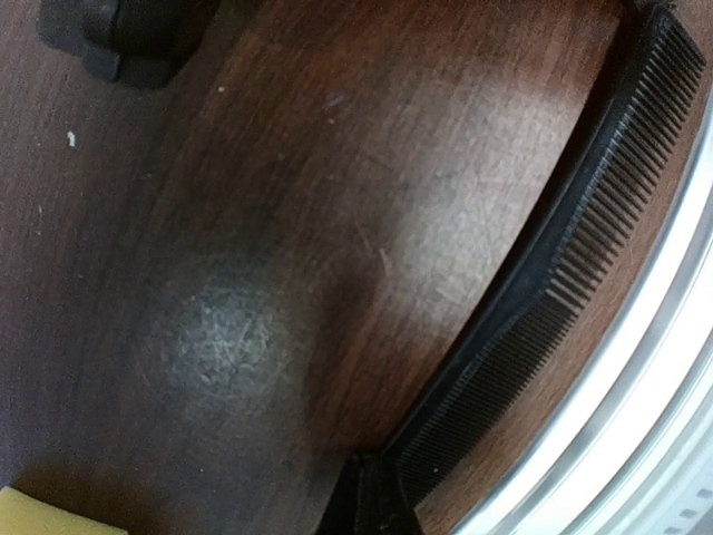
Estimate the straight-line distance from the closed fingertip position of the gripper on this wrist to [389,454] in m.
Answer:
0.008

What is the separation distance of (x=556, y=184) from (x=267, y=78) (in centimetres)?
7.1

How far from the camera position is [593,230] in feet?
0.260

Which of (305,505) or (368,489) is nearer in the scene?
(368,489)

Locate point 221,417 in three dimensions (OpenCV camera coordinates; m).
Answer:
(-0.040, 0.038, 0.094)

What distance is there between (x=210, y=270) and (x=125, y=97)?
0.168 ft

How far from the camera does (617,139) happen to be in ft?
0.238

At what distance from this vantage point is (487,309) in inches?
3.39

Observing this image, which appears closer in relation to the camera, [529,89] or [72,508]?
[529,89]

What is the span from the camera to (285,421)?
9.3 cm

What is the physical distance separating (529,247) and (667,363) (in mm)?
65

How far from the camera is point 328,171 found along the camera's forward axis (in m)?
0.079

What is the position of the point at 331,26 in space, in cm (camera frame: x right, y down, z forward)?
(-0.8, -5.7, 7.2)

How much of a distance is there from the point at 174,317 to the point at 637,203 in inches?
4.85

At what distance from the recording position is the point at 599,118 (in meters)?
0.075

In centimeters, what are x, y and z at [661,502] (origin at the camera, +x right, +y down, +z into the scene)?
(12.0, 9.0, 10.1)

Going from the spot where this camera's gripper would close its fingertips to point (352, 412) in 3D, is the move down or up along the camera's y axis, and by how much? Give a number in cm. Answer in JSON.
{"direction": "up", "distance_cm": 1.8}

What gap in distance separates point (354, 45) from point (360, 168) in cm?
2.9

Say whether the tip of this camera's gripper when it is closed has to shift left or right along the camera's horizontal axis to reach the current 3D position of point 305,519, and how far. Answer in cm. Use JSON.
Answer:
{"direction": "left", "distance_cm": 2.0}

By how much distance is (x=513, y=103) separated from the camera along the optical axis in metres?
0.075

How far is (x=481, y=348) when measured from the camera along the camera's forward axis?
0.284 feet

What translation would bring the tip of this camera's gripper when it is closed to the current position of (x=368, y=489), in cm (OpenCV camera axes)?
(-0.1, -0.6, -1.9)

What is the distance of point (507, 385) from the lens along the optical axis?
0.293 feet

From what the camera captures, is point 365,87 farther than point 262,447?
No
